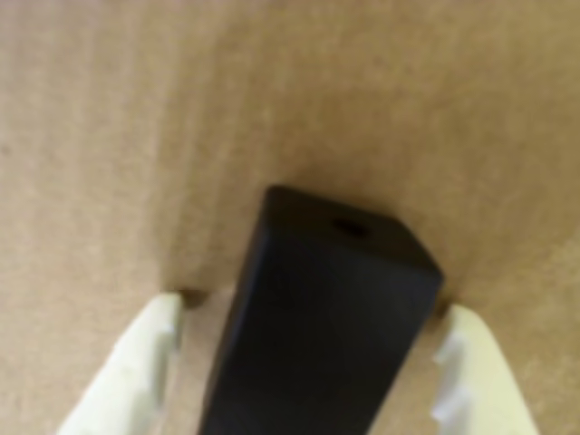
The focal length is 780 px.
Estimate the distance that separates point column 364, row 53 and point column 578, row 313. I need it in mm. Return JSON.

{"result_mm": 55}

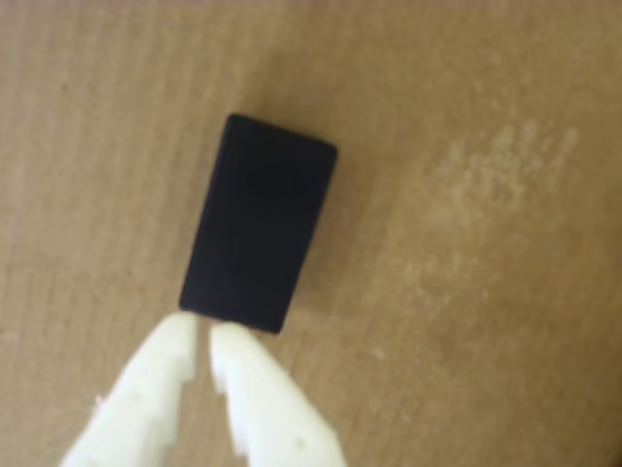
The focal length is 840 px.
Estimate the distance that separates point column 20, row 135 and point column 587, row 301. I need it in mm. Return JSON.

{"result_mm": 125}

